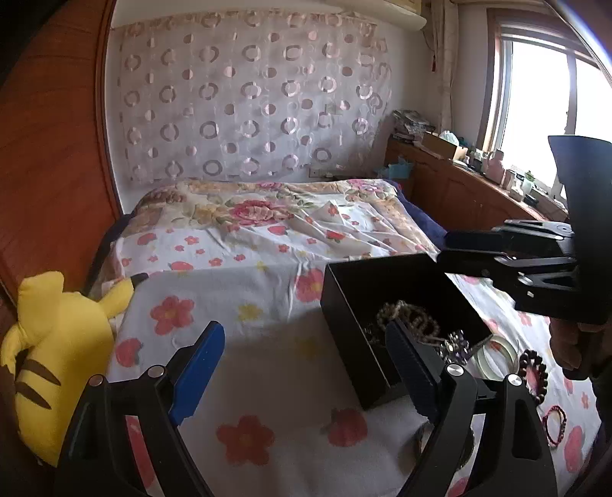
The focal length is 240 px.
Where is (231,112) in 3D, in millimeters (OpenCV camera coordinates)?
(-570, -1127, 1480)

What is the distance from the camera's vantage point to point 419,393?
0.229 feet

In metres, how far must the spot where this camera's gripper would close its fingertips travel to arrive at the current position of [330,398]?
0.09

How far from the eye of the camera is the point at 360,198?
117.1cm

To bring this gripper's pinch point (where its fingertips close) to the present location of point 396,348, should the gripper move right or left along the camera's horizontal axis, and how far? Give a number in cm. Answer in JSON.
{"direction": "right", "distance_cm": 4.2}

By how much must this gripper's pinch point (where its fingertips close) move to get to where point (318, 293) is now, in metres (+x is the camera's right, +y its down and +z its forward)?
(0.015, 0.003, 0.138)

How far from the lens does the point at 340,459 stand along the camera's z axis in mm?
128

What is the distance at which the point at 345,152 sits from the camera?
6.251 ft

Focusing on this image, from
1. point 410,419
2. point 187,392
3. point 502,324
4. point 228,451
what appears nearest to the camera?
point 187,392

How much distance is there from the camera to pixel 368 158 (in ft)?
6.51

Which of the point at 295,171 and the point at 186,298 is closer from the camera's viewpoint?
the point at 186,298

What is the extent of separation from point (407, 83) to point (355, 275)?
233.9cm

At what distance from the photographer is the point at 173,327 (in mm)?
210

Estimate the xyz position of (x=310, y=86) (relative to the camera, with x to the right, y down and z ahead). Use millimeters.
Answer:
(40, -1374, 1497)

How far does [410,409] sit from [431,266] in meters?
0.15

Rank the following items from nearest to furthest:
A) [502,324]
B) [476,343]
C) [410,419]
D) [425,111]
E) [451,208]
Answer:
[410,419], [476,343], [502,324], [451,208], [425,111]

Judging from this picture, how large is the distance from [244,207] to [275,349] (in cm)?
89.6

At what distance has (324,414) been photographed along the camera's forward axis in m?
0.16

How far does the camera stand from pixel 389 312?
0.24 meters

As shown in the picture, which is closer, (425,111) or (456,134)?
(456,134)

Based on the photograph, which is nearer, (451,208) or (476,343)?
(476,343)

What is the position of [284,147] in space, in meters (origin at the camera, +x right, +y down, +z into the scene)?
(-0.179, -0.933, 1.784)

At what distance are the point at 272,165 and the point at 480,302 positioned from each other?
74.09 inches

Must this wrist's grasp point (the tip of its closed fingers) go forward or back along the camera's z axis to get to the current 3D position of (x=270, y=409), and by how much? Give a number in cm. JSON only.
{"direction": "forward", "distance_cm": 3.0}

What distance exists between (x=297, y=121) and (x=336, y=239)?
1367 millimetres

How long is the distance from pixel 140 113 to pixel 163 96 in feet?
0.76

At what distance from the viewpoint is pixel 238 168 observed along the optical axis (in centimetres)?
178.2
